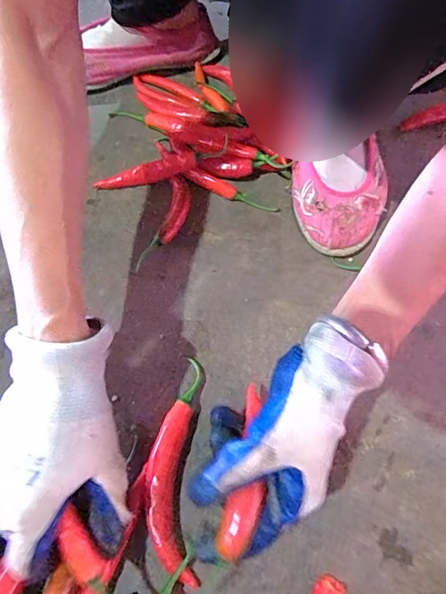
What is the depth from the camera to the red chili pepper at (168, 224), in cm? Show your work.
Opposite edges: (176, 176), (137, 272)
Physical span parallel to the image plane ≈ 10.5 cm
Span in the image = √((176 - 137)² + (272 - 176)²) = 104 px
Focal length ≈ 450 px
Depth = focal length · physical span / span in the image = 450 · 10.5 / 104 = 45.4 cm
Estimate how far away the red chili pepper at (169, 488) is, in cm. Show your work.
Opposite edges: (189, 357), (182, 584)
Physical span parallel to the image plane ≈ 17.3 cm
Span in the image = √((189 - 182)² + (584 - 357)²) = 227 px
Depth = focal length · physical span / span in the image = 450 · 17.3 / 227 = 34.3 cm
